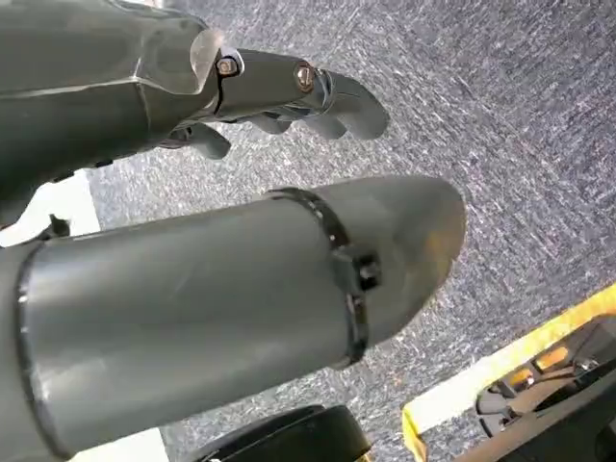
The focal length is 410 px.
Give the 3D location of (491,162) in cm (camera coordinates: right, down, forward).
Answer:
(24.9, -9.4, 57.8)

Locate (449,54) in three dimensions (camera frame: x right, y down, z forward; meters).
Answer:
(0.209, -0.262, 0.622)

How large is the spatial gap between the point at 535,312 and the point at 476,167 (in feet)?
0.673

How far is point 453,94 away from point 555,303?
31.7 centimetres

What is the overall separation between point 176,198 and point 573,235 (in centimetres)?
86.6

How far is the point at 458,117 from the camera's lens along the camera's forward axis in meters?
0.609

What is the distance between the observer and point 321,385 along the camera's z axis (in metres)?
0.743

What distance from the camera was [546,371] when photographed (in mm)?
506

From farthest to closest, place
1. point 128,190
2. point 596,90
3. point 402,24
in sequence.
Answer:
point 128,190
point 402,24
point 596,90

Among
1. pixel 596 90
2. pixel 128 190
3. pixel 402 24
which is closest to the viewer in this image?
pixel 596 90

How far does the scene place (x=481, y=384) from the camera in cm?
57.1

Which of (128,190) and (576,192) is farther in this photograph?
(128,190)

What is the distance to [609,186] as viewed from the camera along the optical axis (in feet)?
1.626

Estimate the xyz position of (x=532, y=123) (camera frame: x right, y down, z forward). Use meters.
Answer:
(0.290, -0.139, 0.549)

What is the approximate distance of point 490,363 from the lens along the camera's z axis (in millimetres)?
566

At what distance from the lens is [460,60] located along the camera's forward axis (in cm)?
61.2

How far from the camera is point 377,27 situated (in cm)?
70.2

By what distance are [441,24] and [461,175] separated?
0.773 ft

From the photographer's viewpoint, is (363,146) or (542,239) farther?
(363,146)

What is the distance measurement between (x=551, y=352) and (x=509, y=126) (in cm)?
29.3

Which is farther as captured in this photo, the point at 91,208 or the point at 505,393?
the point at 91,208

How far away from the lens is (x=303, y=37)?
0.809 m

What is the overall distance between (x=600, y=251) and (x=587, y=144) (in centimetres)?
12.8
